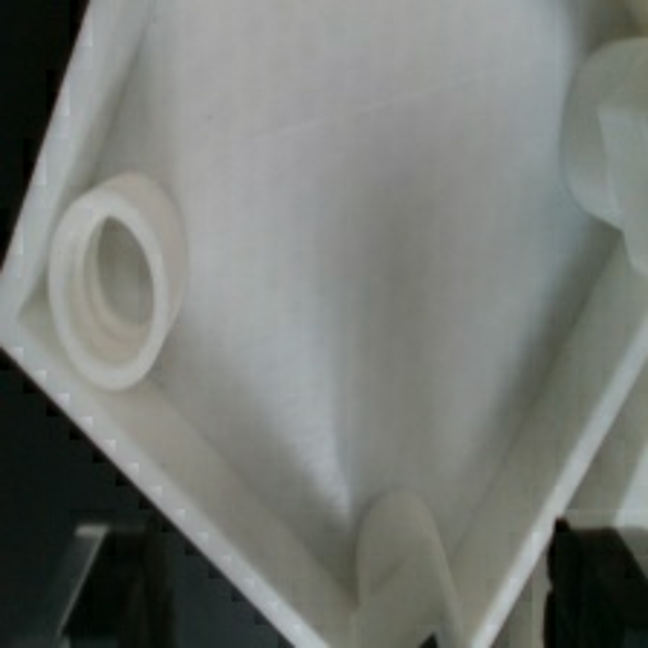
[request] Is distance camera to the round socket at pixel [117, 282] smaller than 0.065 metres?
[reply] no
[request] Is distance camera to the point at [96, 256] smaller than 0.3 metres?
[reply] yes
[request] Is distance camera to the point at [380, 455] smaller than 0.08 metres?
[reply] no
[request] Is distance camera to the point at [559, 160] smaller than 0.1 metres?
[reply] no
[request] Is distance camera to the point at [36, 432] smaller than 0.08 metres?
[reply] no
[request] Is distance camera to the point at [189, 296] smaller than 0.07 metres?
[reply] no
